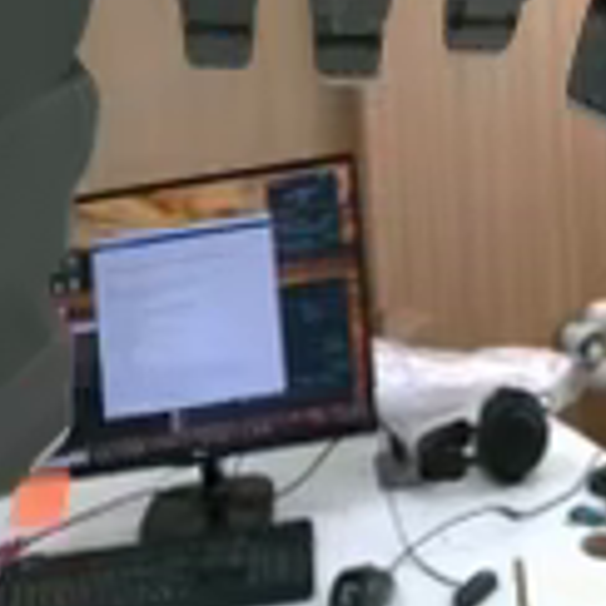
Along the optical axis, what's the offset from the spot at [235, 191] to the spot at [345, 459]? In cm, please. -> 15.8
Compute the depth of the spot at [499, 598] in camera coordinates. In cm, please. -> 76.8
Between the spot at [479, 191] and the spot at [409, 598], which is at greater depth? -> spot at [479, 191]
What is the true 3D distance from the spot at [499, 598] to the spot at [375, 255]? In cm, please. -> 177.9
